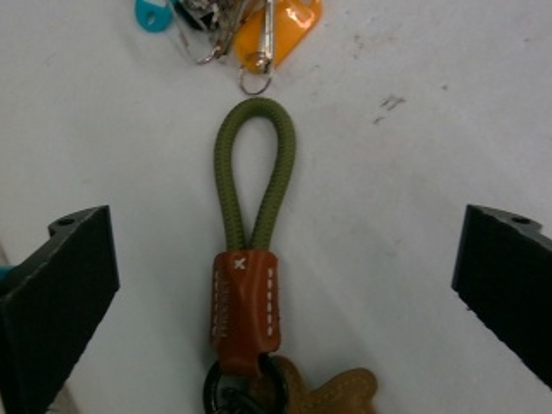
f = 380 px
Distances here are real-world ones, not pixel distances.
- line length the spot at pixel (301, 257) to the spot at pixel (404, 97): 3.0 in
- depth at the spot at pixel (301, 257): 5.5 in
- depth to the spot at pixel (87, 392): 5.2 in
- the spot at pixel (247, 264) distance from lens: 5.0 in
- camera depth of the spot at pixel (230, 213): 5.6 in
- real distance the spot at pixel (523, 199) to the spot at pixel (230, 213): 4.1 in
